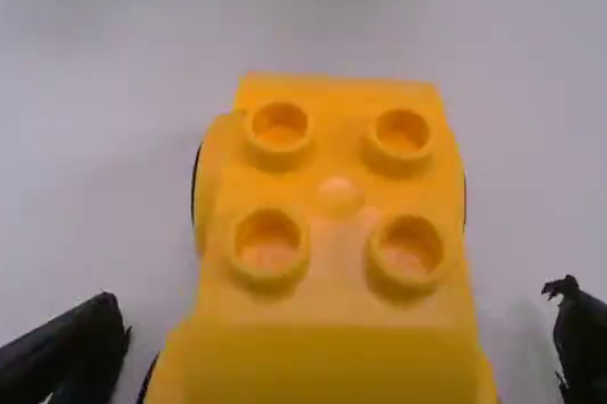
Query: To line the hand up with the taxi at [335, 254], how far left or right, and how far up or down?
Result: left: 1 mm; up: 30 mm
